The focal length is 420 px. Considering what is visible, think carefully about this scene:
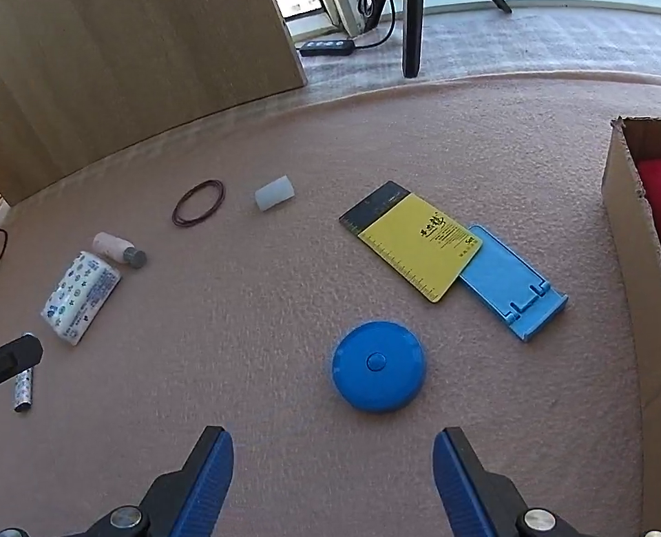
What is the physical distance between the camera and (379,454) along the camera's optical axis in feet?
0.663

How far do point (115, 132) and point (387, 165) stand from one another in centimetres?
37.5

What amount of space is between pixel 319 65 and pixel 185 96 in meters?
0.155

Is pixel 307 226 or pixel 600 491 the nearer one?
pixel 600 491

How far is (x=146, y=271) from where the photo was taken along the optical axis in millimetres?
341

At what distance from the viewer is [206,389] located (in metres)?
0.257

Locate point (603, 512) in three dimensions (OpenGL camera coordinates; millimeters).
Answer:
(133, -112, -148)

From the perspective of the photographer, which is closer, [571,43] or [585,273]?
[585,273]

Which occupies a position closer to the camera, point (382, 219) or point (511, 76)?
point (382, 219)

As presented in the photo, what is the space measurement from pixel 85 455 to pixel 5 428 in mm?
142

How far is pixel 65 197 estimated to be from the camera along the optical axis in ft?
1.632

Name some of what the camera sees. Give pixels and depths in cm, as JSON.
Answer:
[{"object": "blue round disc", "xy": [378, 358], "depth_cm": 21.9}, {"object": "cardboard box", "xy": [653, 289], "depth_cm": 15.5}]

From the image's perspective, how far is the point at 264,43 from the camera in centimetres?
39.5

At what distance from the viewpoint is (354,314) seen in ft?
0.833

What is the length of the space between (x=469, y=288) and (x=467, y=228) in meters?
0.047

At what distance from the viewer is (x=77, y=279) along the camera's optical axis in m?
0.327

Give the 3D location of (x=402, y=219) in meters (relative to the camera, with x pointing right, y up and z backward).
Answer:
(0.047, 0.033, -0.279)

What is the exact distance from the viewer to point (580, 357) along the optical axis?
0.641ft
